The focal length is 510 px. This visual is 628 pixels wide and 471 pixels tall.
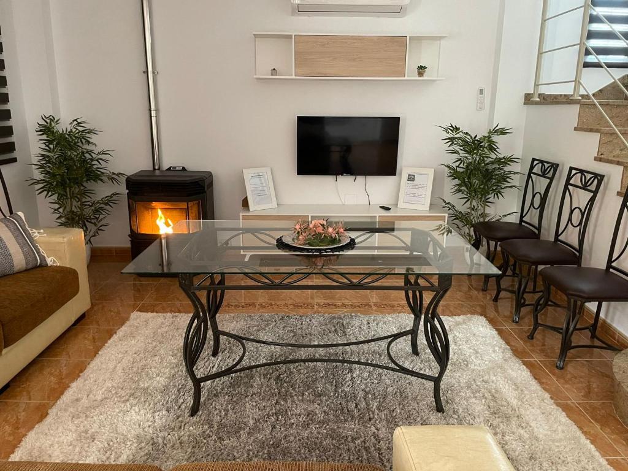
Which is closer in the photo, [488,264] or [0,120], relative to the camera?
[488,264]

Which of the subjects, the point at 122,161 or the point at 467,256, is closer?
the point at 467,256

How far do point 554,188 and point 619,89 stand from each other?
1.03 metres

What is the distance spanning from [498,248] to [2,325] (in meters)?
4.23

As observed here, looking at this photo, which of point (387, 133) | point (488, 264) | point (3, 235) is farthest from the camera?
point (387, 133)

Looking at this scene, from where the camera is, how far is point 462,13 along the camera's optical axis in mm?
4398

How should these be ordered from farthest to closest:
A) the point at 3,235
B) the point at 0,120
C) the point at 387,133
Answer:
1. the point at 387,133
2. the point at 0,120
3. the point at 3,235

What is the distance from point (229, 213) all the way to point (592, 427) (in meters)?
3.46

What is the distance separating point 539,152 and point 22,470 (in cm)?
416

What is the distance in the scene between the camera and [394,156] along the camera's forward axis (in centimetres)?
462

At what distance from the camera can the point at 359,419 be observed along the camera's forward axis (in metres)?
2.32

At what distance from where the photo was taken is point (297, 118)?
4.54m

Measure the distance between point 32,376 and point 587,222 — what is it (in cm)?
348

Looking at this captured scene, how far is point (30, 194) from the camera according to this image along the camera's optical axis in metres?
4.47

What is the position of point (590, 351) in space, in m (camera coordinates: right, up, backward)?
(1.66, -0.69, -3.04)

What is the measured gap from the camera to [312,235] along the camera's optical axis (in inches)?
101

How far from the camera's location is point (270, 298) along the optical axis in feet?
13.0

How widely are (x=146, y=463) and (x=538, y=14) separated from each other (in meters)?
4.39

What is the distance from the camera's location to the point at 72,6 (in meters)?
4.38

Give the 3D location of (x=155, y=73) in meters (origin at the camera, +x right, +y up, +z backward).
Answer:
(-1.40, 1.43, -4.48)

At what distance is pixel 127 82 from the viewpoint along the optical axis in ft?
14.8

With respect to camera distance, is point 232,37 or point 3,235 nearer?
point 3,235

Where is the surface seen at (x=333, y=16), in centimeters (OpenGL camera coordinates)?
(17, 189, -438)
